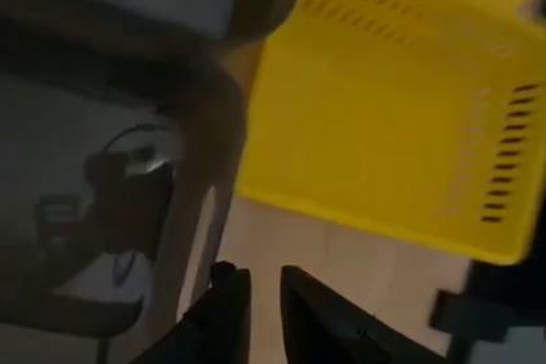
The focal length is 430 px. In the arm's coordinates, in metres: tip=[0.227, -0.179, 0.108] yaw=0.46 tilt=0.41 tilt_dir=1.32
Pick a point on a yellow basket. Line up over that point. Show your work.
Yellow basket: at (416, 83)
Spot straight below the gripper: (189, 239)
Error right in the picture ≈ 0.136 m
Error up in the picture ≈ 0.089 m
Picture right, in the arm's axes = (cos(yaw), sin(yaw)) = (cos(0.46), sin(0.46)) = (0.896, 0.444)
Picture up, in the arm's axes = (-sin(yaw), cos(yaw)) = (-0.444, 0.896)
Move = error right × picture right + error up × picture up = 0.136 × (0.896, 0.444) + 0.089 × (-0.444, 0.896) = (0.082, 0.140) m
New position = tip + move = (0.227, -0.179) + (0.082, 0.140) = (0.309, -0.039) m
Length of the move = √(0.082² + 0.140²) = 0.162 m
Lined up already (within 0.02 m)? 0.162 ≥ 0.02, so no
